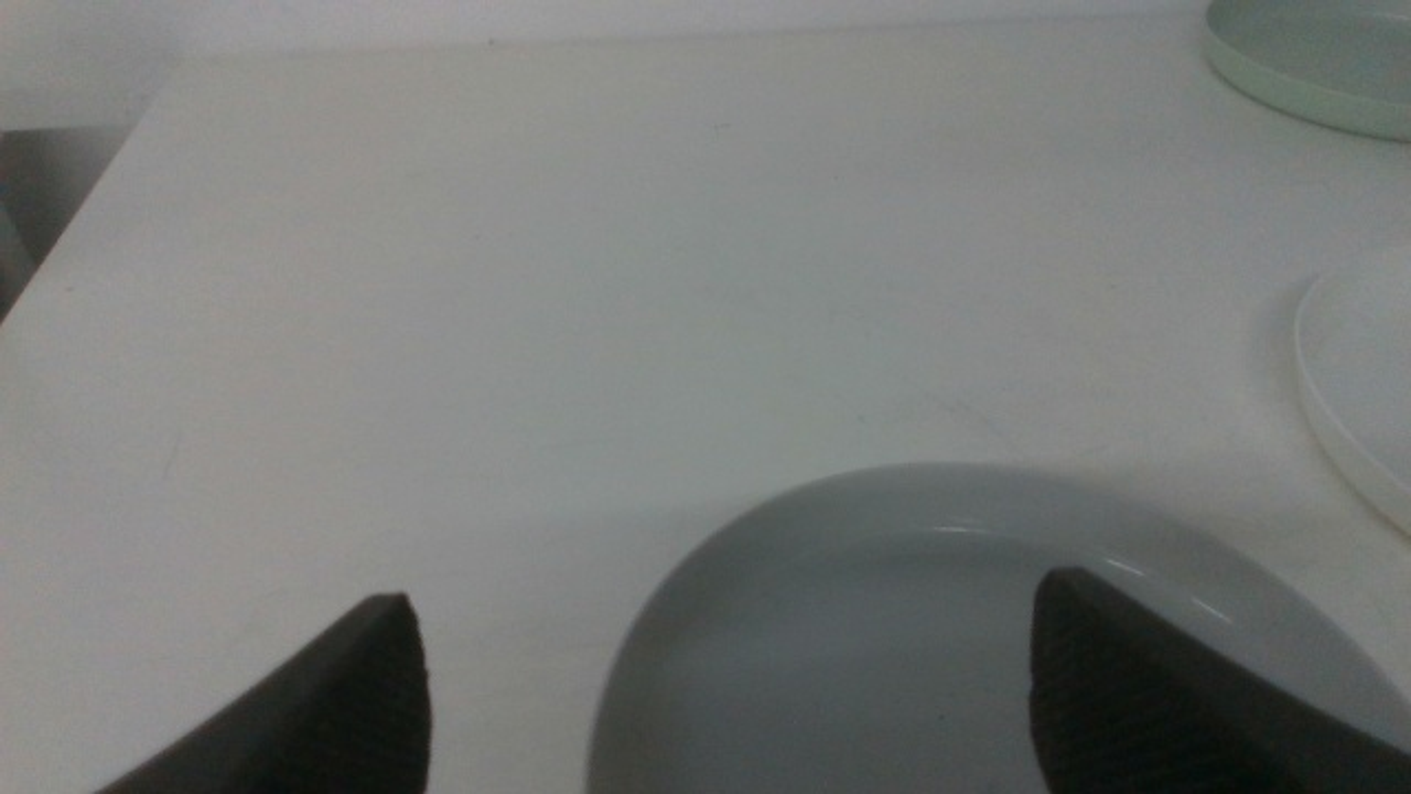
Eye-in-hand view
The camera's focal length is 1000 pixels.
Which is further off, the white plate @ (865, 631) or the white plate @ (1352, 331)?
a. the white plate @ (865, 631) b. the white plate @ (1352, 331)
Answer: b
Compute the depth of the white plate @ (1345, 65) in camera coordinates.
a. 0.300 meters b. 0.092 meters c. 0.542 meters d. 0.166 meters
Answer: c
